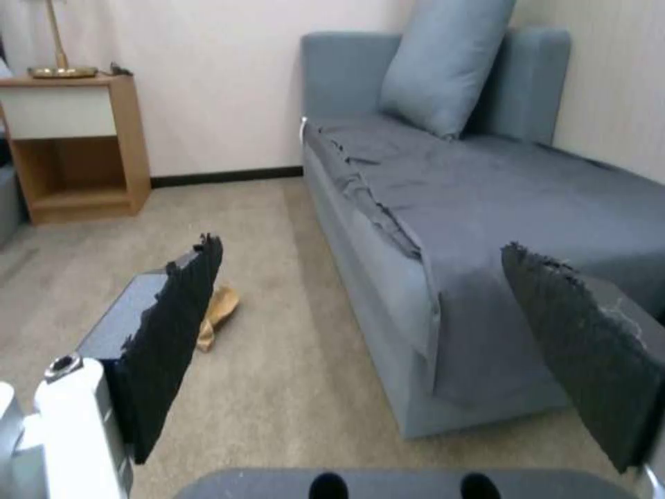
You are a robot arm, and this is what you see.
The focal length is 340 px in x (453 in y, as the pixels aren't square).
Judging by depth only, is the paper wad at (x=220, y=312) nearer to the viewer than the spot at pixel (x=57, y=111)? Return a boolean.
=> true
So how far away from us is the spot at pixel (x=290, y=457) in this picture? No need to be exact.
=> 66 cm
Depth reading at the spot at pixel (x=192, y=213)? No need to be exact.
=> 155 cm
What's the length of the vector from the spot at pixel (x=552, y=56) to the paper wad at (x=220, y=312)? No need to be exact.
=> 121 cm
